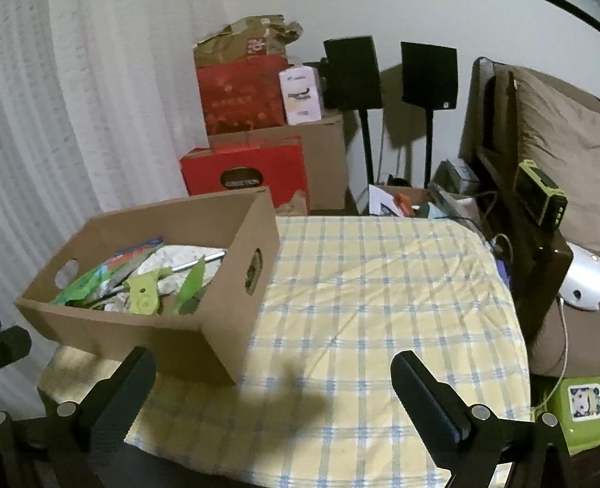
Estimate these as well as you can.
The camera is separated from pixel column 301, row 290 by 0.344 m.
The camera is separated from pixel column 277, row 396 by 0.231 m.
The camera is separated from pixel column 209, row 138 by 0.750 m.
